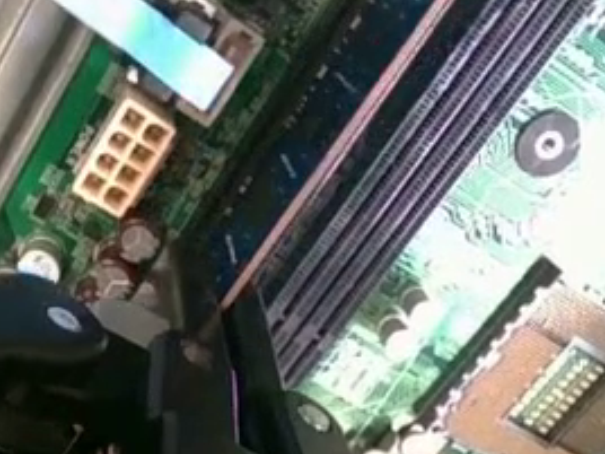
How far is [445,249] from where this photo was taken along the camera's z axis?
0.179 meters

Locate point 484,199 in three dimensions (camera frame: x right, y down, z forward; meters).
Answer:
(0.033, -0.005, 0.176)

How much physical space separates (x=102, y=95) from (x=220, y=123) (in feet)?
0.069

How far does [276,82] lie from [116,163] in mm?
31

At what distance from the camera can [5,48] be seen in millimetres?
162

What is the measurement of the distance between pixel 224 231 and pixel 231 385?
1.50 inches

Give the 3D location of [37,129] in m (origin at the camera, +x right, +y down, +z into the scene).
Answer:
(-0.049, -0.018, 0.162)

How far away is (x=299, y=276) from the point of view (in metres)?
0.169

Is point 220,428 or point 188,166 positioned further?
point 188,166

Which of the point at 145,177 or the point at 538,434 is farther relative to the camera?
the point at 538,434

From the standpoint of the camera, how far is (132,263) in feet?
0.511

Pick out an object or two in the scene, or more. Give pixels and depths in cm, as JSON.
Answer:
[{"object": "ram", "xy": [389, 73], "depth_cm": 13.2}]

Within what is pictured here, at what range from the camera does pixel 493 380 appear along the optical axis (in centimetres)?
19.1

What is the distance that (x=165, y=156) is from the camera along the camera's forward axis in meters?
0.152

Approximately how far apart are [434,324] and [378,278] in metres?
0.019

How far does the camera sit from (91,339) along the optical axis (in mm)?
109

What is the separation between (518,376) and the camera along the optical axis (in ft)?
0.627
